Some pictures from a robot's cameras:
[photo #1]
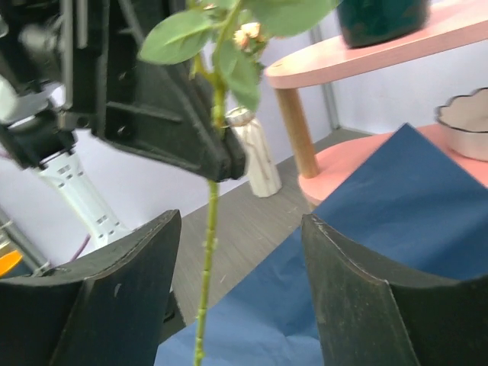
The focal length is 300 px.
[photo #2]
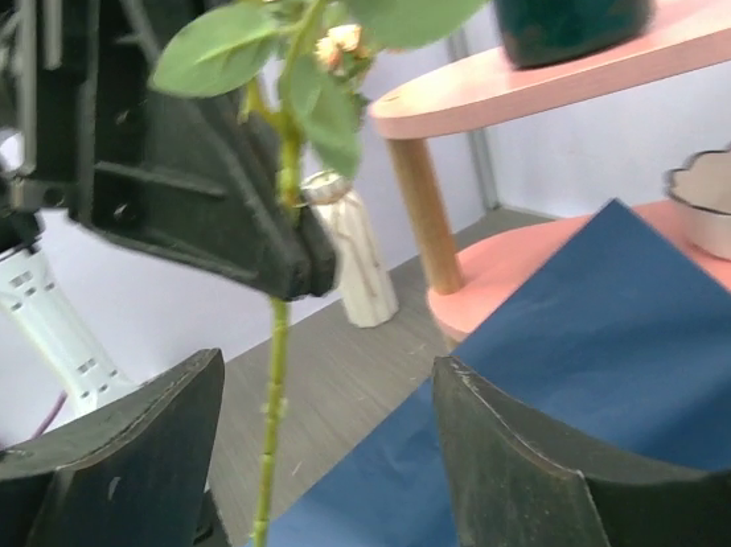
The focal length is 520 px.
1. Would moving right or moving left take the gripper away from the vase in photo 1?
left
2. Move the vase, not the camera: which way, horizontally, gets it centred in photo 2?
left
